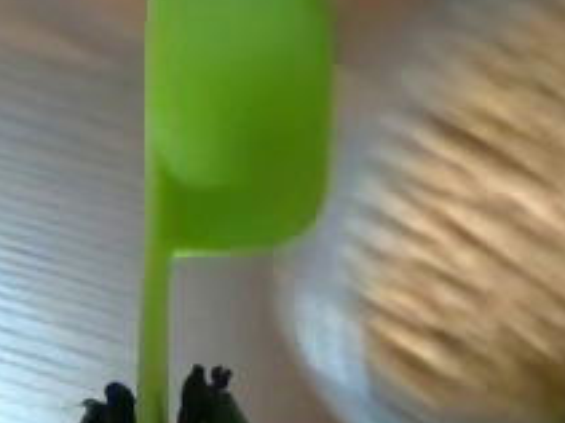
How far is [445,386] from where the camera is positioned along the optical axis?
0.647ft

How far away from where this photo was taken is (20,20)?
0.731 feet

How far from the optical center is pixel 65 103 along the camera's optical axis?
23.1 cm

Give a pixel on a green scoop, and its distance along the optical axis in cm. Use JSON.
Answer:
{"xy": [231, 95], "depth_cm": 10.7}

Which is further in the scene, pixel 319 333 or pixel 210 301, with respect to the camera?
pixel 210 301

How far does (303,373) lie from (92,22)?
11.8cm

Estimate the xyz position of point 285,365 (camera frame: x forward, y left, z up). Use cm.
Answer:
(26.0, 0.0, -4.5)

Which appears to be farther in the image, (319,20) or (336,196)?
(336,196)

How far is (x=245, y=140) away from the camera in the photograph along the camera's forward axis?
10.7 cm

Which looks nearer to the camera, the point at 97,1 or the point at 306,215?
the point at 306,215

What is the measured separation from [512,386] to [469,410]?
0.015m

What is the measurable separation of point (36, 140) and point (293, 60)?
0.465ft

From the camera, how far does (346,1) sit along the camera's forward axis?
0.760ft

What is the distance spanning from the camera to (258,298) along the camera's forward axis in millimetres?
253

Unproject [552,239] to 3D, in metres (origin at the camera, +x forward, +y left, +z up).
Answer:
(0.200, -0.057, -0.006)

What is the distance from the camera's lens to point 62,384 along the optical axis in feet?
0.834

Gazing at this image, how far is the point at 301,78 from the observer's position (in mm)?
109

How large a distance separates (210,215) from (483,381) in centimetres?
11.5
